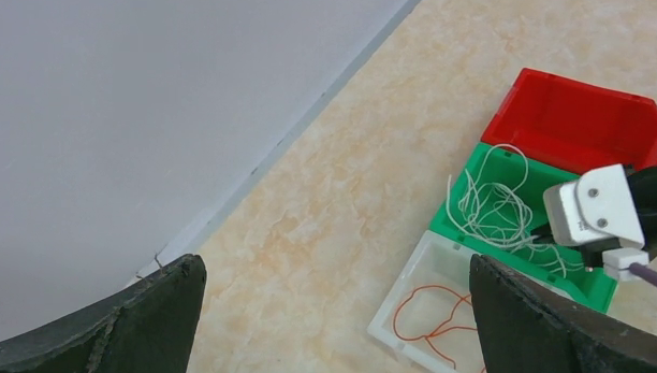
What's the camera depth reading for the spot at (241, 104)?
about 0.618 meters
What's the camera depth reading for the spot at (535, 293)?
about 0.104 meters
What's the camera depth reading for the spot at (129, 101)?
about 0.495 meters
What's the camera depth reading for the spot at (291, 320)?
about 0.534 meters
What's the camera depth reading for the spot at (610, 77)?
about 0.609 meters
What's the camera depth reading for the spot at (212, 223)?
about 0.637 meters
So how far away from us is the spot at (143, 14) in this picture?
about 0.466 meters
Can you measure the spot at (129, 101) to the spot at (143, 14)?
about 0.090 meters
